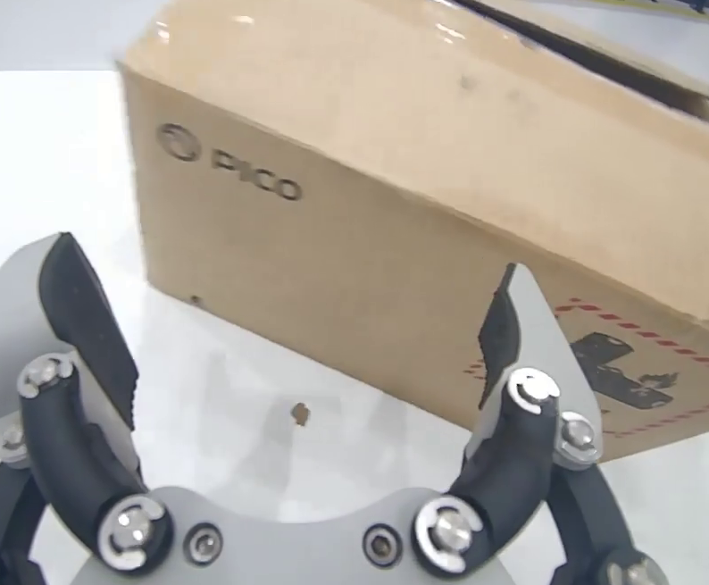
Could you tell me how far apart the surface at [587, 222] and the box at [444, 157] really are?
2.4 in
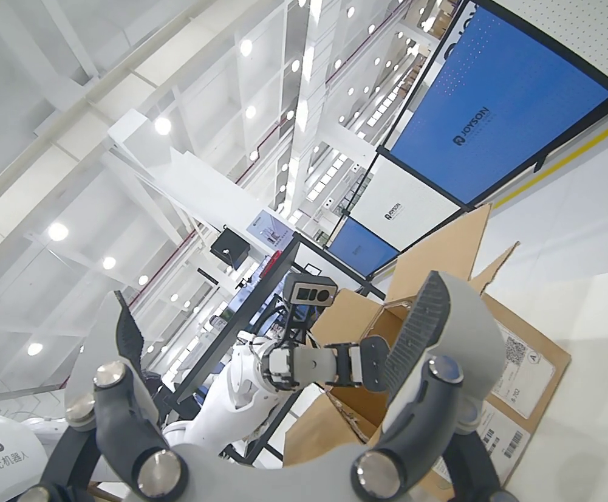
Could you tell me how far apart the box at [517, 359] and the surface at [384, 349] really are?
7.1 in
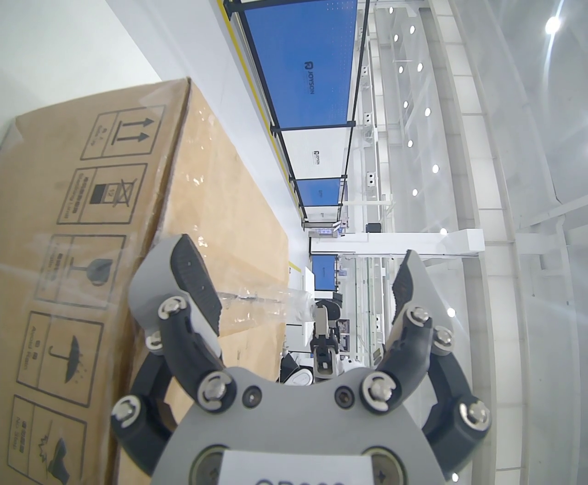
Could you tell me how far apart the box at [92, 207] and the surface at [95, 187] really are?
0.4 in
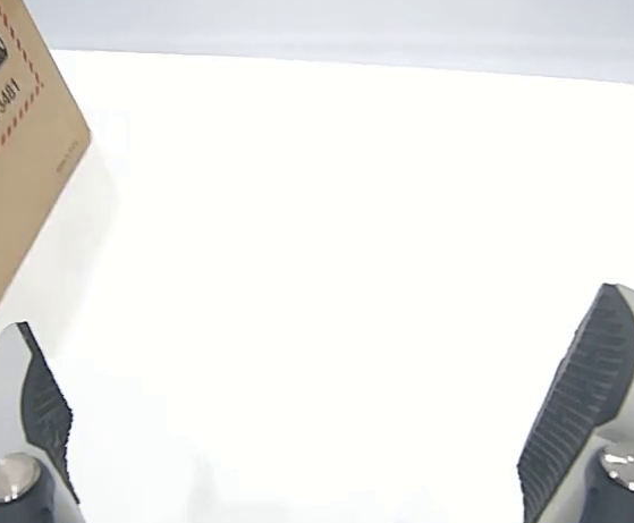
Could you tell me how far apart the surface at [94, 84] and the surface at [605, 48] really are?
55.2 in
